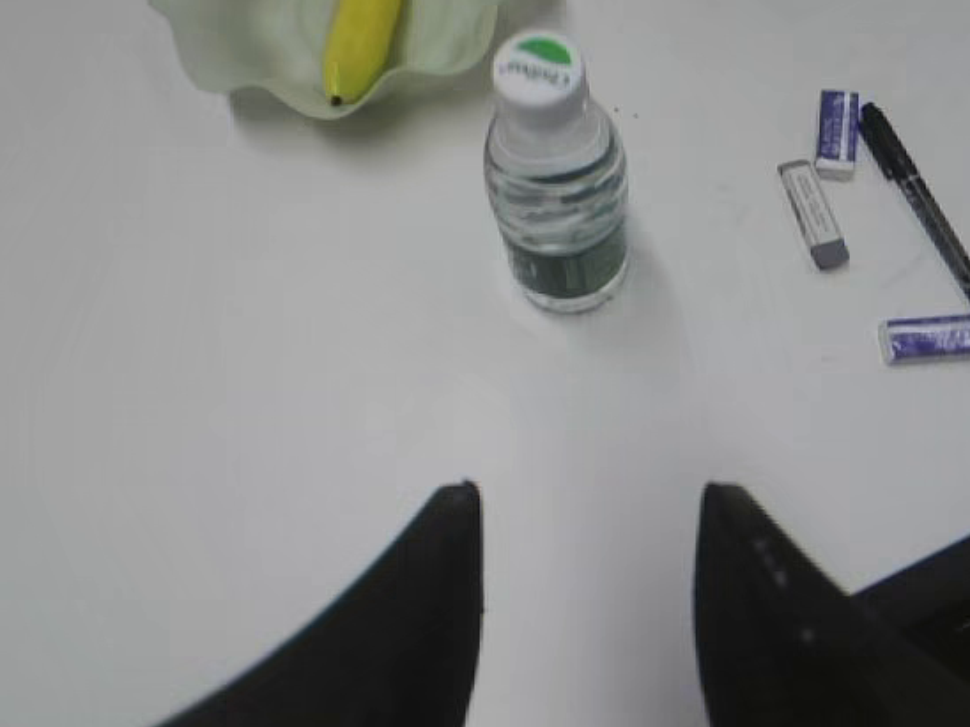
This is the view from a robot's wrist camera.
[INFO] gripper advance needed to reach the bottle at (553, 151): 21.3 cm
[INFO] offset from gripper axis to the banana: left by 11.4 cm / up by 5.5 cm
[INFO] the bottle at (553, 151) offset from gripper (L/R): left by 0.9 cm
